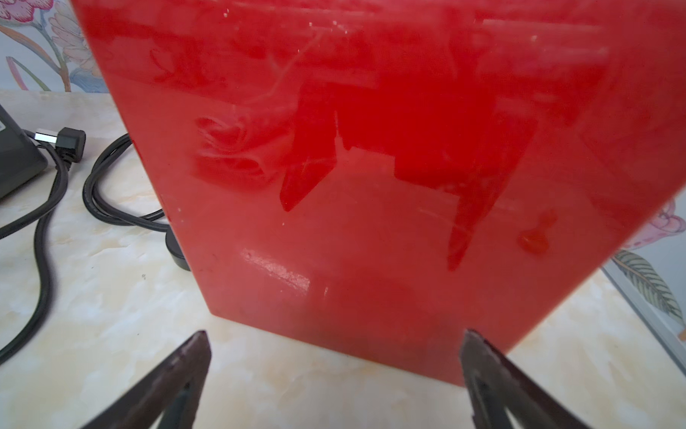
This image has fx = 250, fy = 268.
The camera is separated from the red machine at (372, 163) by 79 millimeters.
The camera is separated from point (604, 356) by 183 millimeters.
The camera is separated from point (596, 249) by 85 millimeters.
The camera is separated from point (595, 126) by 64 millimeters.
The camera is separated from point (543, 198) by 77 millimeters.
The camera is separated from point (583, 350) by 185 millimeters.
